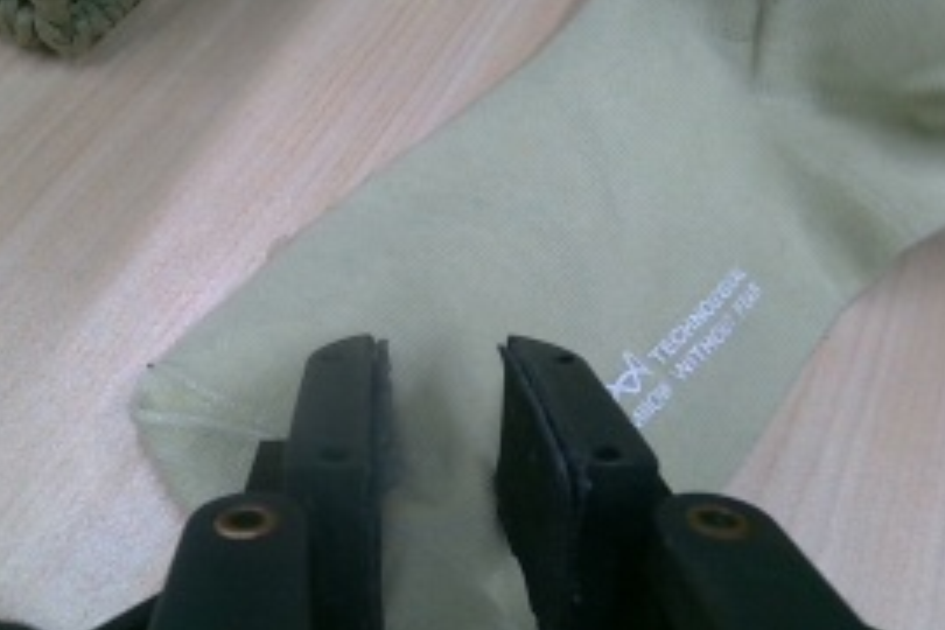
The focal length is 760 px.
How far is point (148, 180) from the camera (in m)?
0.127
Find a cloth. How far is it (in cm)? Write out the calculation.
Position in the image: (747, 134)
Edges: (493, 88), (778, 397)
Span in pixels = sqrt((778 - 493)**2 + (397 - 88)**2) = 420 px
True span ~ 7.6 cm
Distance = focal length * true span / span in pixels = 760 * 7.6 / 420 = 13.8 cm
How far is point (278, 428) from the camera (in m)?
0.095
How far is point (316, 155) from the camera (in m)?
0.135
